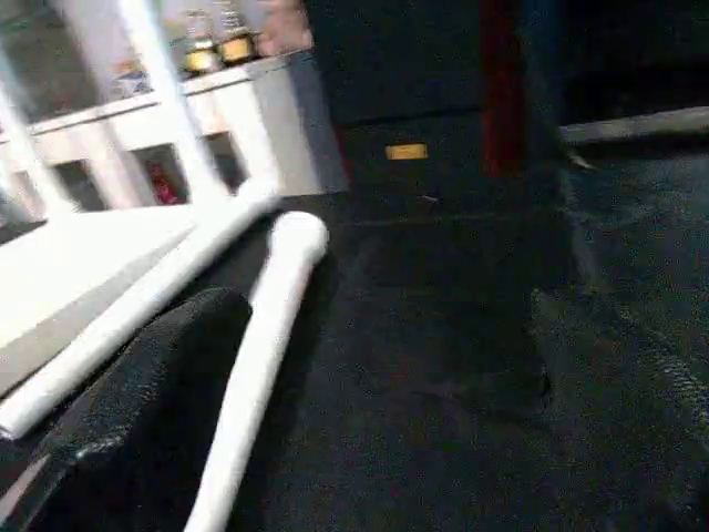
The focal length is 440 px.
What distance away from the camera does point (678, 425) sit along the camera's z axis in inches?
2.30

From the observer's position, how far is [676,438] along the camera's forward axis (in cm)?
5.8

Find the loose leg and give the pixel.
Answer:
[260,354]
